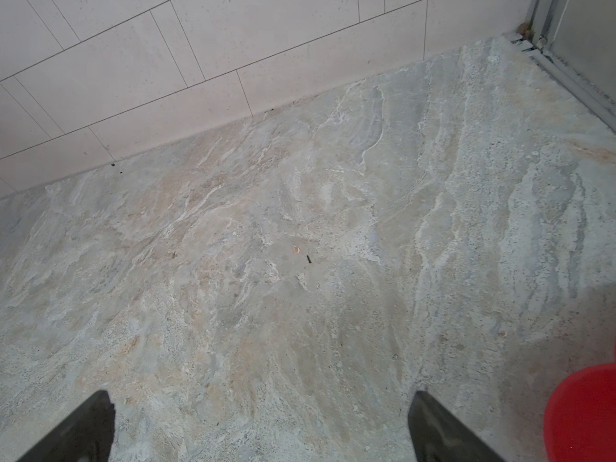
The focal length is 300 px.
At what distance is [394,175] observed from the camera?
39.8cm

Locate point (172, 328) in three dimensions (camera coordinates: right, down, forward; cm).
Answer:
(-16.1, 10.7, 33.1)

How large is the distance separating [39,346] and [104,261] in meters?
0.131

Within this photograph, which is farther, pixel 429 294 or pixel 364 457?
pixel 429 294

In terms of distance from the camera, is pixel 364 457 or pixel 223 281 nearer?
pixel 364 457

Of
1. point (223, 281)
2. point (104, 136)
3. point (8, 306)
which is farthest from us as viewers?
point (104, 136)

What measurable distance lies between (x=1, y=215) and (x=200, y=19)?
1.963 feet

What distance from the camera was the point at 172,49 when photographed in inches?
18.48

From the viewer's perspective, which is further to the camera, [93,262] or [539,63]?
[539,63]

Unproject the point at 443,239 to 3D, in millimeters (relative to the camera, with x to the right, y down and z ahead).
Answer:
(134, 9, 336)

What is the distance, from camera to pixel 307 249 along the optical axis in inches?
14.13

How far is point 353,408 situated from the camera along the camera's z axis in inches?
10.22

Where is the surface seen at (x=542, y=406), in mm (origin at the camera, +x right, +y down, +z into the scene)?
(165, 118, 246)

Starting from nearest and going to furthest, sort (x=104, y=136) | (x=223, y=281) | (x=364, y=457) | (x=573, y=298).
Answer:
(x=364, y=457) < (x=573, y=298) < (x=223, y=281) < (x=104, y=136)

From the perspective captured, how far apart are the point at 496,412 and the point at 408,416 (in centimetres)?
19.7

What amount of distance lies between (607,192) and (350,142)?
261mm

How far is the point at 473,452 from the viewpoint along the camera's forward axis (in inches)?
2.93

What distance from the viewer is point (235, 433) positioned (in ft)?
0.855

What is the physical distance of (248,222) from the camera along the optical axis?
40.1cm

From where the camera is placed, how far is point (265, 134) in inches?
20.09

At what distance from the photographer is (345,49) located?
1.694 feet

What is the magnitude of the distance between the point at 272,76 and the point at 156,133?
0.249 metres

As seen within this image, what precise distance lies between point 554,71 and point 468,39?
0.132m
